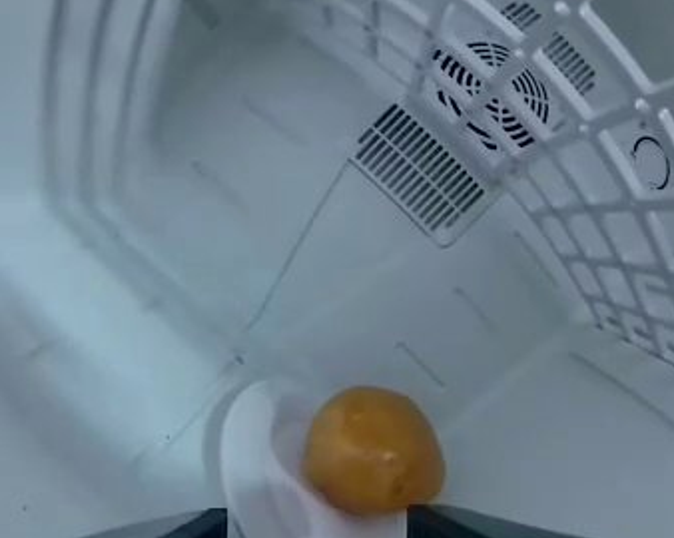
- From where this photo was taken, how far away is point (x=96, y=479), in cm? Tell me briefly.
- Point (x=96, y=479) appears at a camera distance of 6.6 centimetres.
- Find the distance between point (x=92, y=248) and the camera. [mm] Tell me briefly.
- The distance from the camera to point (x=92, y=248) is 161 millimetres.
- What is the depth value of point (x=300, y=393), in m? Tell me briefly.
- The camera is separated from point (x=300, y=393) by 0.173 metres.
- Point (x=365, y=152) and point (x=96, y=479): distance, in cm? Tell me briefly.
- Going straight from point (x=365, y=152) to point (x=96, y=479) covers 22.9 centimetres.
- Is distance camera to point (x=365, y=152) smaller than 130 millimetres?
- No.
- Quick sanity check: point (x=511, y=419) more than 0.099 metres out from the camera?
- Yes.
